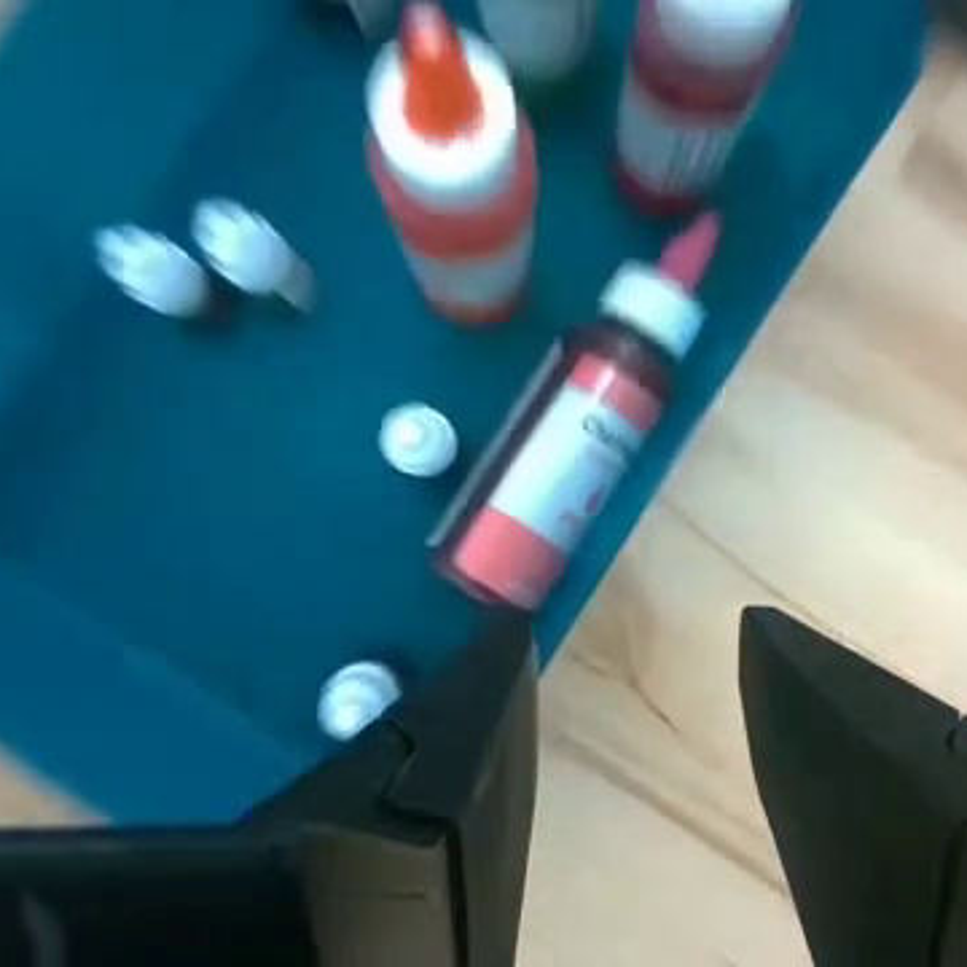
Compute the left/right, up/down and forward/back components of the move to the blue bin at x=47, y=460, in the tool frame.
Go 15.7 cm to the left, 2.4 cm down and 13.9 cm forward.
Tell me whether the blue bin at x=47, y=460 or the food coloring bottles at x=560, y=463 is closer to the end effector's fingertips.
Closer one's the food coloring bottles.
